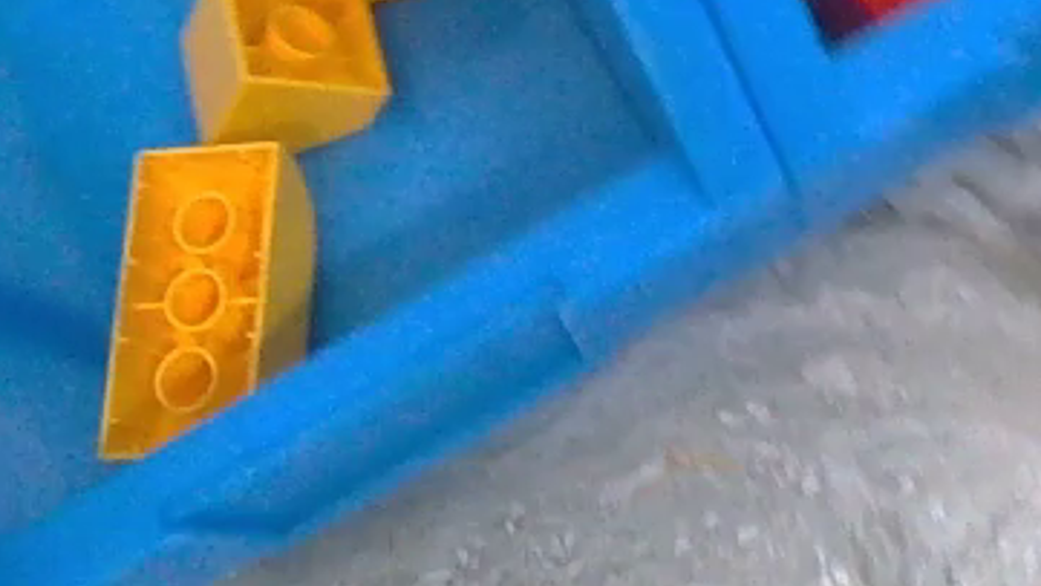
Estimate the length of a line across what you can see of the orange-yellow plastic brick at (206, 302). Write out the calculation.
Actual span ~ 3.6 cm
Edge pixels: (118, 292), (307, 315)
Span in the image = sqrt((307 - 118)**2 + (315 - 292)**2) = 190 px
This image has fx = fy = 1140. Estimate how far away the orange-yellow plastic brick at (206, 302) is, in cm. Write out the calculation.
Distance from the camera = focal length * actual span / span in the image = 1140 * 3.6 / 190 = 21.6 cm
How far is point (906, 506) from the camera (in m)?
0.21
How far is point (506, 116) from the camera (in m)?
0.25
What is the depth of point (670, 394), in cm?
22.8
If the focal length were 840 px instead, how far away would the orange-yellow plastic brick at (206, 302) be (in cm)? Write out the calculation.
Distance from the camera = focal length * actual span / span in the image = 840 * 3.6 / 190 = 15.9 cm
